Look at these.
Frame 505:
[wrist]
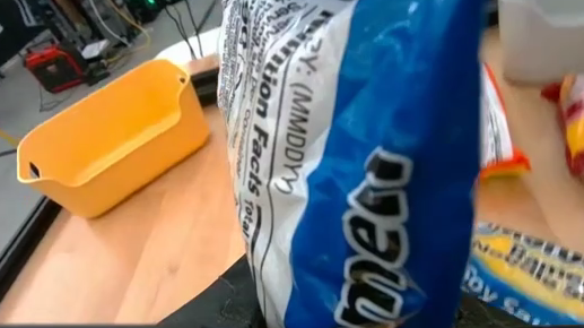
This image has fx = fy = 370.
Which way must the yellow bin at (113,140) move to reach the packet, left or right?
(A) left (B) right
B
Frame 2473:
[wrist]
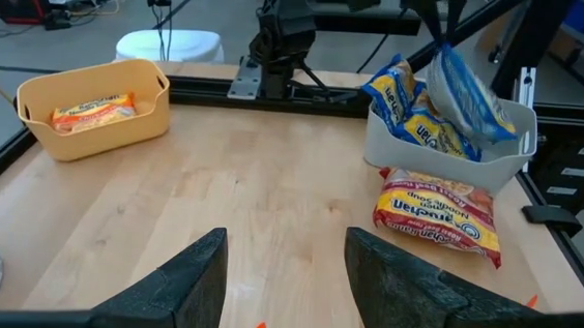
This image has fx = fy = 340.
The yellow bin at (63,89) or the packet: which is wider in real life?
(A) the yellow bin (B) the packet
A
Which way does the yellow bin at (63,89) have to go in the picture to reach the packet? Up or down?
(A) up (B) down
B
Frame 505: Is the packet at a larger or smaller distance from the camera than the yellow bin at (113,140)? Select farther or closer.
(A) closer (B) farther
A
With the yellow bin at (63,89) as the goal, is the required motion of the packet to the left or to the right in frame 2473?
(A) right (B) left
B
